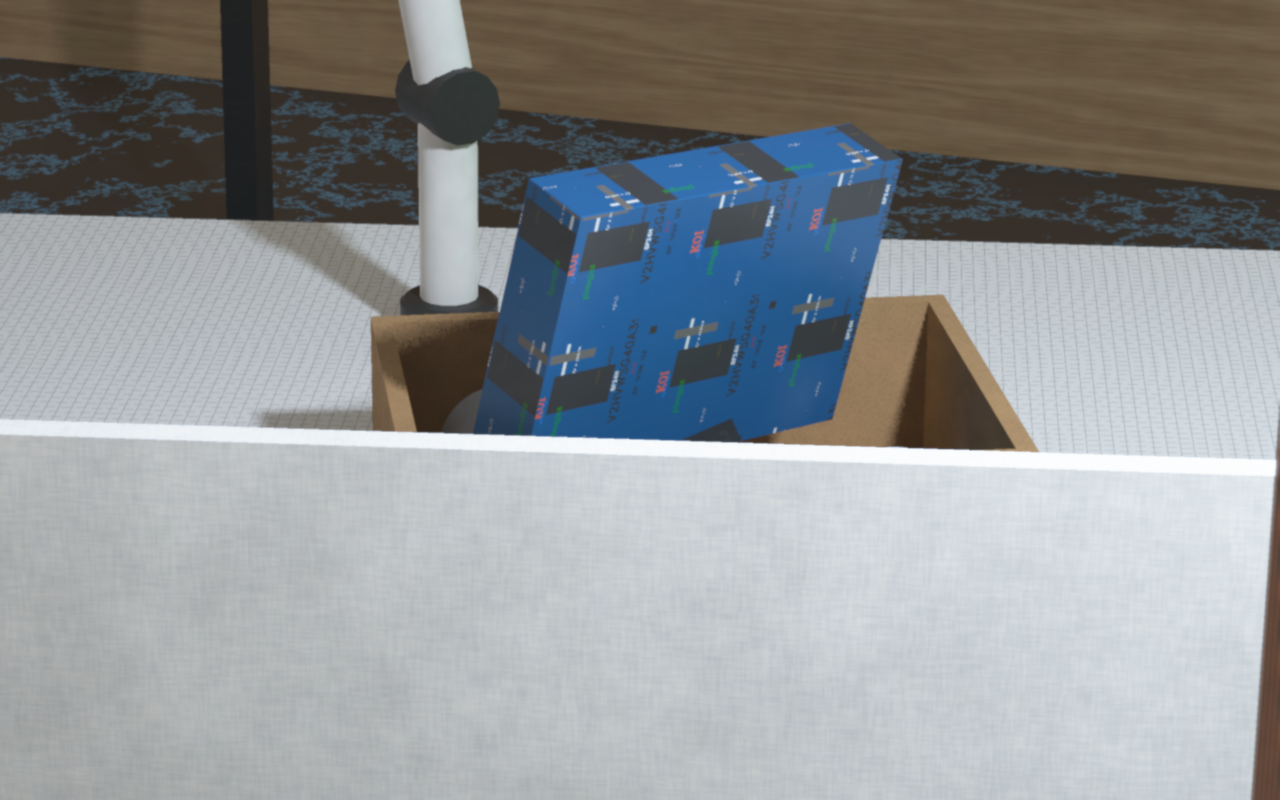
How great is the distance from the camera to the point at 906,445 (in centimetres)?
281.8

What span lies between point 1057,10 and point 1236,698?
3574 mm

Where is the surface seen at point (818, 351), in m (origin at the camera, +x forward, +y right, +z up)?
(2.650, 0.118, 0.032)

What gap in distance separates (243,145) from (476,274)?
2.025m

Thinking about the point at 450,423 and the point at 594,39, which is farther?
the point at 594,39

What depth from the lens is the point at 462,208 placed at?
298.8cm

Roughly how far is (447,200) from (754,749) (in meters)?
0.987

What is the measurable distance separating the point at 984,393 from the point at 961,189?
9.606 feet

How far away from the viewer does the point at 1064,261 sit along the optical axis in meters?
3.223

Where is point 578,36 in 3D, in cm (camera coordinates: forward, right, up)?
(577.6, -8.9, 52.4)

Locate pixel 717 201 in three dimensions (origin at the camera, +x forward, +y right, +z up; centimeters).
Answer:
(250.6, 4.8, 12.4)

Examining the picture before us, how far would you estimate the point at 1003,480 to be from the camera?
2011 millimetres

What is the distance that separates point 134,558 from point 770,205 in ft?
2.056

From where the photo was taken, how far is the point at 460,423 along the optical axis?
8.703 feet

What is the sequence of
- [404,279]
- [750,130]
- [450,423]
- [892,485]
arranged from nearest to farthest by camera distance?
[892,485]
[450,423]
[404,279]
[750,130]

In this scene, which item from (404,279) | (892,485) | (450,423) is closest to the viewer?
(892,485)

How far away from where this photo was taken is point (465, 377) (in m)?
2.754

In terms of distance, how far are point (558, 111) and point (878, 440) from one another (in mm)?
3059

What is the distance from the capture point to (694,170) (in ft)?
8.273

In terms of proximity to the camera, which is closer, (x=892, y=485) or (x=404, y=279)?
(x=892, y=485)

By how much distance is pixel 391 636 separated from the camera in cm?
206.4

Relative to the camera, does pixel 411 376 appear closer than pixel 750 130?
Yes

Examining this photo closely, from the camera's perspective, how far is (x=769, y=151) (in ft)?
8.431
